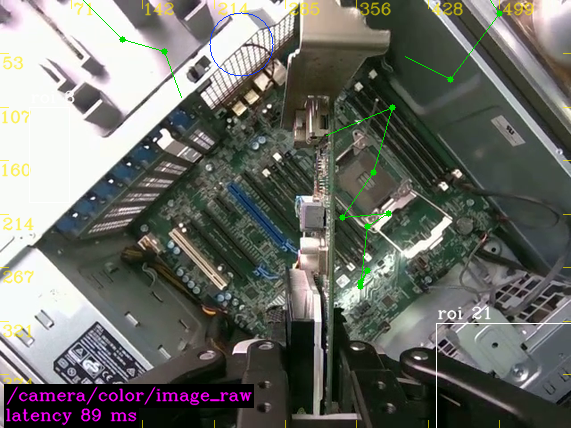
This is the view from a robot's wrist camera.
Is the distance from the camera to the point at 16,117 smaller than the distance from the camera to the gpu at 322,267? No.
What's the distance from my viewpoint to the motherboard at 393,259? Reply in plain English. The motherboard at 393,259 sits 40.2 centimetres from the camera.
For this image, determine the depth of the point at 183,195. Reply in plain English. The range from the camera to the point at 183,195 is 39.5 centimetres.
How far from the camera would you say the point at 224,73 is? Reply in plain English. Relative to the camera, the point at 224,73 sits at a depth of 29.6 centimetres.
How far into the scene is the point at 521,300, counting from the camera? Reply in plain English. The point at 521,300 sits 37.9 centimetres from the camera.
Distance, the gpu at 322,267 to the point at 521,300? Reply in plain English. Measured point to point, the gpu at 322,267 and the point at 521,300 are 34.8 centimetres apart.
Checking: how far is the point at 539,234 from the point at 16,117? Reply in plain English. The actual distance between the point at 539,234 and the point at 16,117 is close to 59.7 centimetres.
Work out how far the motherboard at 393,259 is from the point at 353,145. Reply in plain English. Going straight from the motherboard at 393,259 to the point at 353,145 covers 13.7 centimetres.
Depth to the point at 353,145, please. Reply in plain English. From the viewpoint of this photo, the point at 353,145 is 39.2 centimetres away.
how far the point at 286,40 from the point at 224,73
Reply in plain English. The point at 224,73 lies at a distance from the point at 286,40 of about 9.0 centimetres.
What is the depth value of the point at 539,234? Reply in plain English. In camera coordinates, the point at 539,234 has a depth of 36.6 centimetres.
